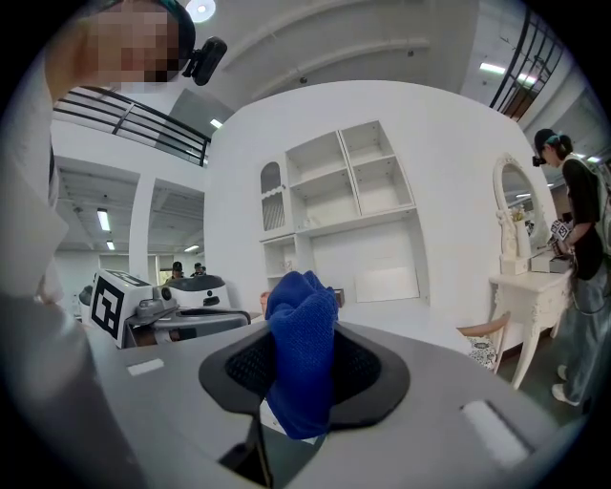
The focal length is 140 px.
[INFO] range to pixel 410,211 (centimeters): 66
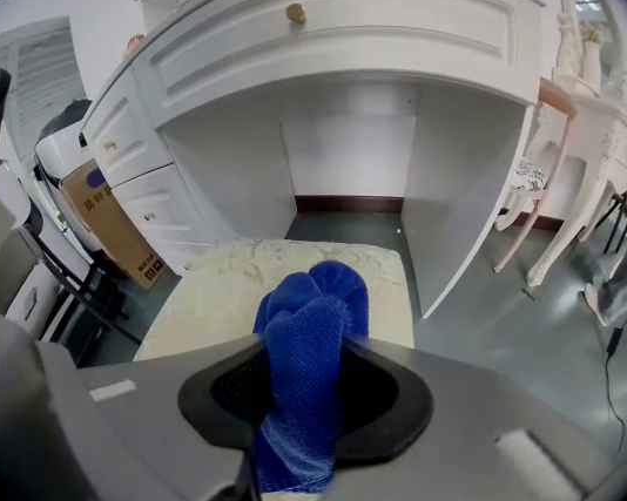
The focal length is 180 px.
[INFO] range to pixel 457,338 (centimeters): 44
